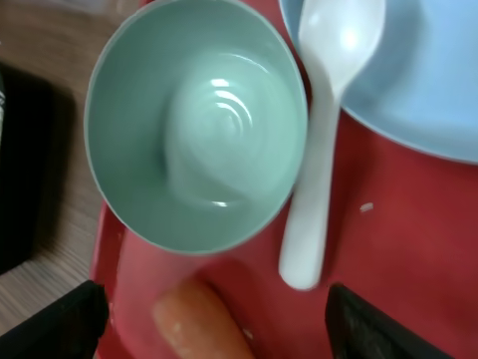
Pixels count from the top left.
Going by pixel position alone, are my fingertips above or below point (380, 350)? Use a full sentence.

The fingertips appear above point (380, 350) in the picture.

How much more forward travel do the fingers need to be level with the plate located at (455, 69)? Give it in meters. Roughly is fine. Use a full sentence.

The axial distance from the jaws to the plate located at (455, 69) is 0.08 m.

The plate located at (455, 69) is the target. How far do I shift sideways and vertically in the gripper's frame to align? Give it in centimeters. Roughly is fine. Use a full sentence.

Aligning the claw with the plate located at (455, 69) in the end effector's frame takes 11 cm to the right and 6 cm up.

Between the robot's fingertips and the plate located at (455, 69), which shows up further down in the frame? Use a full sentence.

The robot's fingertips are further down in the frame.

